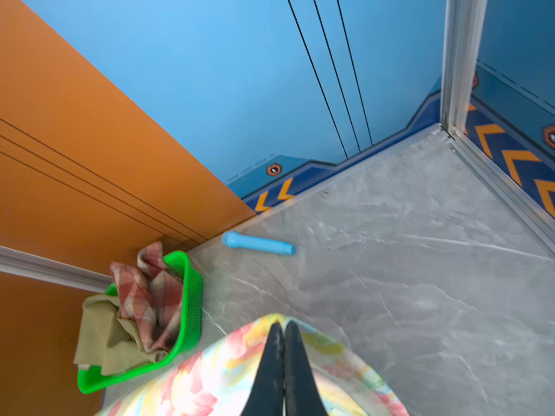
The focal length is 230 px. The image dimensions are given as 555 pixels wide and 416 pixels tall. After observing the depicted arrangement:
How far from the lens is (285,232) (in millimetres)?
658

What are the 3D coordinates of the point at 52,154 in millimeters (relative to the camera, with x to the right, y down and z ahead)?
(-463, -103, 491)

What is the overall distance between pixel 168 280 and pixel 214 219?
0.202 m

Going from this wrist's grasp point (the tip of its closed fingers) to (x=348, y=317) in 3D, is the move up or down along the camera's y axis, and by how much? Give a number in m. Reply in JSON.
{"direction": "down", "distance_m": 0.164}

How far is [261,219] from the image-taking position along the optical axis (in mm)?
734

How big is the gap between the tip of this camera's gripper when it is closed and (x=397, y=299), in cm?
44.6

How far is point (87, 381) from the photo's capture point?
24.72 inches

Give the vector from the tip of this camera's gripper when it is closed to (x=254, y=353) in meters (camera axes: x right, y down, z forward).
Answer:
(-0.016, 0.033, 0.047)

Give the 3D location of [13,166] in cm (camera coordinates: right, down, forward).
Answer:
(-54.4, -8.1, 49.5)

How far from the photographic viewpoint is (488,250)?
0.420 m

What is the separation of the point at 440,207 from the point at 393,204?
0.092 m

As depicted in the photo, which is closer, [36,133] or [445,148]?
[36,133]

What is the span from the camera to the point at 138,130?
486 mm

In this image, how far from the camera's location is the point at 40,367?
0.667 metres

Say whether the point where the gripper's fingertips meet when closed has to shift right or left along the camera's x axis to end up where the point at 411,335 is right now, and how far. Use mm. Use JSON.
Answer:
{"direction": "right", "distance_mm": 241}

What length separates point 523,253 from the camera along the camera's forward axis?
39.6 cm

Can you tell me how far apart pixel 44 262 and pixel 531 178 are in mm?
1257

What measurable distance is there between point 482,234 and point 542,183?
139 millimetres

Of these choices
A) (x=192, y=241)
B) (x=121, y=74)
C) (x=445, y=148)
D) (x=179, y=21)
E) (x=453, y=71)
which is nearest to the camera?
(x=179, y=21)

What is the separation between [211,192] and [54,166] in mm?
328

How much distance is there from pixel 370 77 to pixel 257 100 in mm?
246

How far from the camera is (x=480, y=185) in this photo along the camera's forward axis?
1.551ft

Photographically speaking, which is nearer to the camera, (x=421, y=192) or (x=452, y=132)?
(x=421, y=192)

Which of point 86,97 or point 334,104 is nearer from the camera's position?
point 86,97

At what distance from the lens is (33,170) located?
51.0 centimetres

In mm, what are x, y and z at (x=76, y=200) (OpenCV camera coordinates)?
(-498, -18, 592)

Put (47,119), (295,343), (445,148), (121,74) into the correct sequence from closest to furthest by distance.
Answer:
(295,343) < (121,74) < (47,119) < (445,148)
